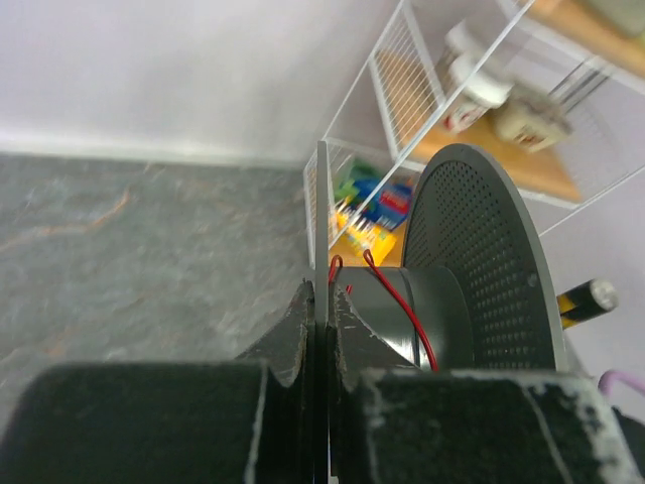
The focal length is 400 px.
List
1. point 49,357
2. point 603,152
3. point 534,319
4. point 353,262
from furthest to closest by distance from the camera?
point 603,152 → point 353,262 → point 49,357 → point 534,319

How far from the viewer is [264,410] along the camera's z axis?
0.122 ft

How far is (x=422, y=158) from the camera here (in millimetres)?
439

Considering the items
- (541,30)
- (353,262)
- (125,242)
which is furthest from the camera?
(353,262)

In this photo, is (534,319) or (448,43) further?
(448,43)

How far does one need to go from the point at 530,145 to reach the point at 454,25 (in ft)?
0.623

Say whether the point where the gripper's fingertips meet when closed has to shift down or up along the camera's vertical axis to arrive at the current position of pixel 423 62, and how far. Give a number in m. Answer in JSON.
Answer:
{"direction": "up", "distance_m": 0.208}

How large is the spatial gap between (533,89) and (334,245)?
36.6 cm

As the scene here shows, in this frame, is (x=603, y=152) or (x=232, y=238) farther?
(x=603, y=152)

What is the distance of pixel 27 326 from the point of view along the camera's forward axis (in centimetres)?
41.1

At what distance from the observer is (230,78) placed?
53.9cm

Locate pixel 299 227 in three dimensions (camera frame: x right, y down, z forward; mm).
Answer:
(-46, -25, 634)

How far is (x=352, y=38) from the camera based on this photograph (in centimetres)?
53.9

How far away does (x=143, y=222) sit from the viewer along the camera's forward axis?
52.6cm

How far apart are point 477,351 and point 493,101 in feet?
1.156

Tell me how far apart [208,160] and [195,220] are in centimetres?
11.7

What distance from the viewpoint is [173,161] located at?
59.5 centimetres

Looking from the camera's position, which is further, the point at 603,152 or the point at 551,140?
the point at 603,152

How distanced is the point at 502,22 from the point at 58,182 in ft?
2.044

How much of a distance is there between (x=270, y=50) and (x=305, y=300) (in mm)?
485

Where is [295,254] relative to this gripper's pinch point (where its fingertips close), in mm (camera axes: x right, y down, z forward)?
(-48, -2, 454)

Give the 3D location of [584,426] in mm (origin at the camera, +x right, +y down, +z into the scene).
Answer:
(20, 14, 31)

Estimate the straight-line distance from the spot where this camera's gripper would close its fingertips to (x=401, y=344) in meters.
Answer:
0.038

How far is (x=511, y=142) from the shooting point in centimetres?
52.7

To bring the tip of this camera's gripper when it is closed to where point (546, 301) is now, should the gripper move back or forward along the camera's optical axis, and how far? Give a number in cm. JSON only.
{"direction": "back", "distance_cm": 2.6}

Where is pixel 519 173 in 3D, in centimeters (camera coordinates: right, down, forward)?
(24.3, -8.8, 50.0)

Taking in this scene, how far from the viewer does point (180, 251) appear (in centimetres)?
52.6
